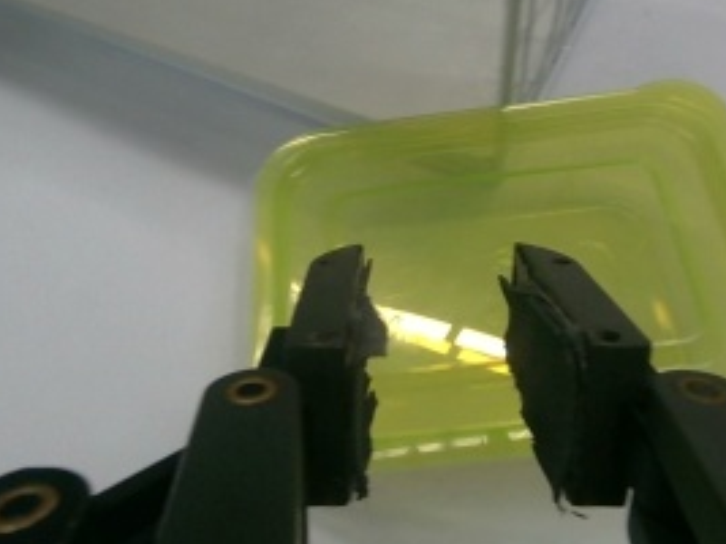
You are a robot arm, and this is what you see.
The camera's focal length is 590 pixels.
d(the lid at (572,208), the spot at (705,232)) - 4.9 centimetres
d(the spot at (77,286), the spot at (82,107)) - 10.1 centimetres
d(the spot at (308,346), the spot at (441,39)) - 22.0 centimetres
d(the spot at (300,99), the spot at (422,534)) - 18.3 centimetres
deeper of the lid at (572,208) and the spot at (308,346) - The lid at (572,208)
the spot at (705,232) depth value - 21.7 centimetres
